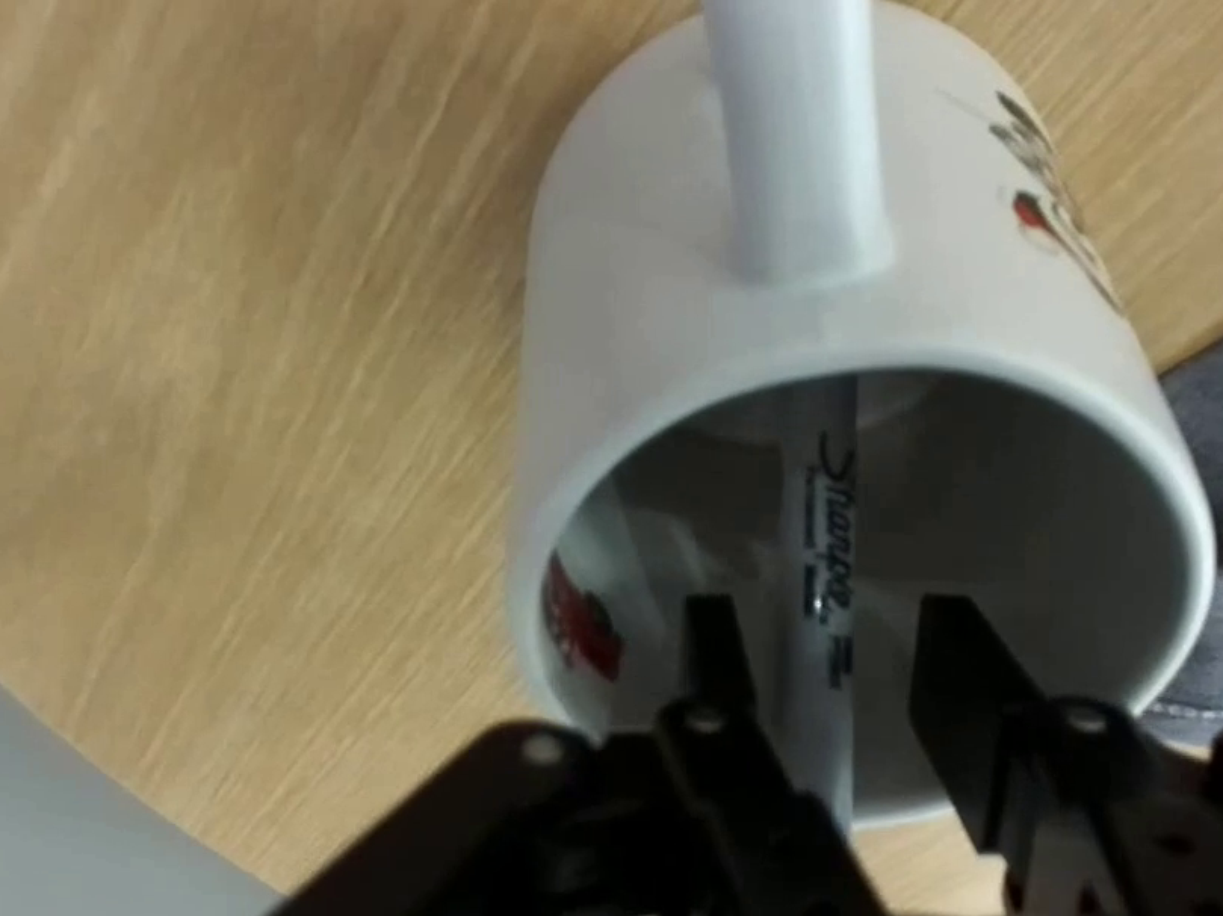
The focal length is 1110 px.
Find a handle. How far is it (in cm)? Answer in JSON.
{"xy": [791, 47], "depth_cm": 10.6}
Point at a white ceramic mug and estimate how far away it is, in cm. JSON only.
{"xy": [805, 216], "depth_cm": 11.6}
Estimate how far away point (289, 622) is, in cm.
29.8
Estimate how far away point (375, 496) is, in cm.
26.7
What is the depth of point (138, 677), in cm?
31.5
